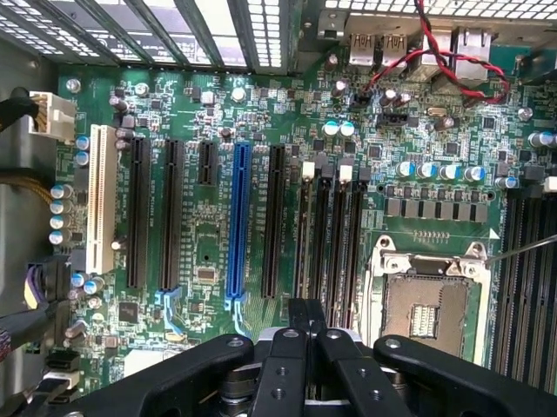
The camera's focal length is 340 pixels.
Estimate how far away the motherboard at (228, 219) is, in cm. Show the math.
Real span ≈ 27.4 cm
Endpoints: (53, 231), (506, 201)
Span in pixels = √((506 - 53)² + (231 - 201)²) = 454 px
Distance = focal length × real span / span in pixels = 340 × 27.4 / 454 = 20.5 cm
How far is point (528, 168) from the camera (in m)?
0.20
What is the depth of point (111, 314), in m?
0.21
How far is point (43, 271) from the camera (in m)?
0.19
